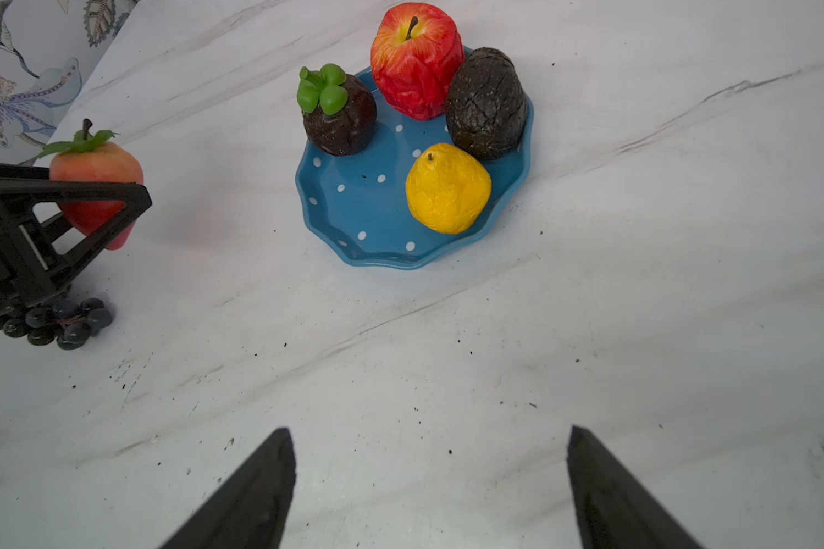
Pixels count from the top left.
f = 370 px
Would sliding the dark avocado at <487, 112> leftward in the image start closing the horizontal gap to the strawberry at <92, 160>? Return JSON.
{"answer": "yes"}
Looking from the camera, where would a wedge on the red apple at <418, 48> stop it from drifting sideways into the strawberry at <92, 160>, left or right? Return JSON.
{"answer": "left"}
